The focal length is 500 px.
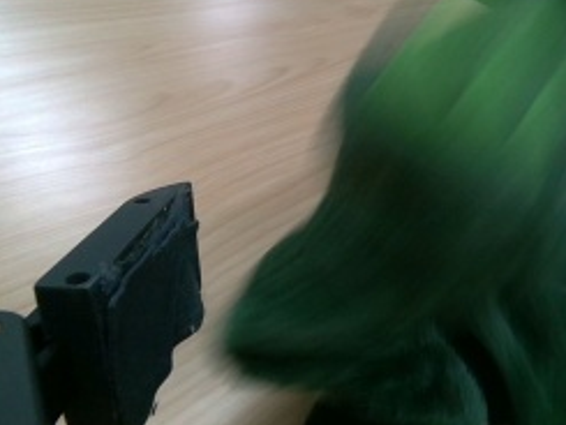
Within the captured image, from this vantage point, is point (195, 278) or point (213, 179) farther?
point (213, 179)

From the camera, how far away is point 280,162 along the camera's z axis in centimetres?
26.6

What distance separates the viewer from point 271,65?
350 millimetres

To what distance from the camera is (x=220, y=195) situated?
0.791 feet

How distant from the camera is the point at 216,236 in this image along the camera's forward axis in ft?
0.721

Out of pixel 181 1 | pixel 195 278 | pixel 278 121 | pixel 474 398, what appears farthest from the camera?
pixel 181 1

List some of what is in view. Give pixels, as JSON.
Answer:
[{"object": "green toy", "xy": [451, 276]}]

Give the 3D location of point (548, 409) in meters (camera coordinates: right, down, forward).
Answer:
(0.090, 0.067, 0.161)

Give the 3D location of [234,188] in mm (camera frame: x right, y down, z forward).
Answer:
(-23, -12, 246)

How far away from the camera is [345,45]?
1.309ft

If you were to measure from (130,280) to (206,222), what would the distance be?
0.153 meters

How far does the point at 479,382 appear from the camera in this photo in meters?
0.161

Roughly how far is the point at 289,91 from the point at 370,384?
21.8 cm

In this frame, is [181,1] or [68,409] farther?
[181,1]

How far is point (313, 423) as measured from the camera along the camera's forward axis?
0.159 metres

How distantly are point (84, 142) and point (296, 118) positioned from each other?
0.382 ft

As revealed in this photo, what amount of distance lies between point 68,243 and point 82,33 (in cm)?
19.5

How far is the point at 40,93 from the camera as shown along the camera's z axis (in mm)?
284
